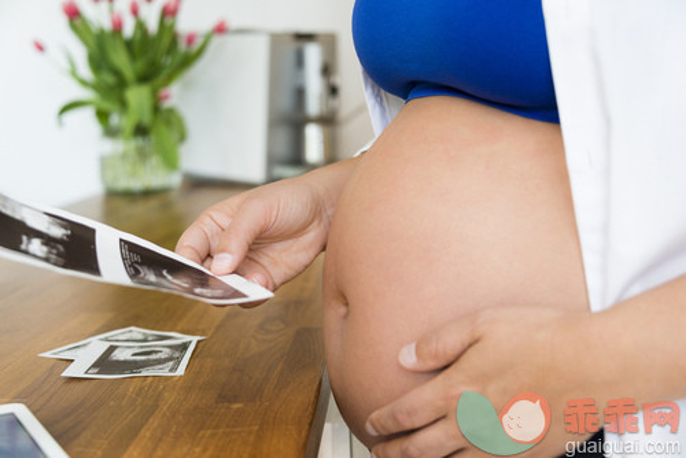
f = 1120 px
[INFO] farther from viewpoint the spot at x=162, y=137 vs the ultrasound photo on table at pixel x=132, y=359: The spot at x=162, y=137
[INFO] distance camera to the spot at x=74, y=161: 1.96m
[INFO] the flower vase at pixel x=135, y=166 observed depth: 1.88m
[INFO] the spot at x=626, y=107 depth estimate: 0.69m
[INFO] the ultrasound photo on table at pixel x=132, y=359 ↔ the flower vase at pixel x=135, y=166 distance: 1.06m
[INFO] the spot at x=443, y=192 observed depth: 0.73m
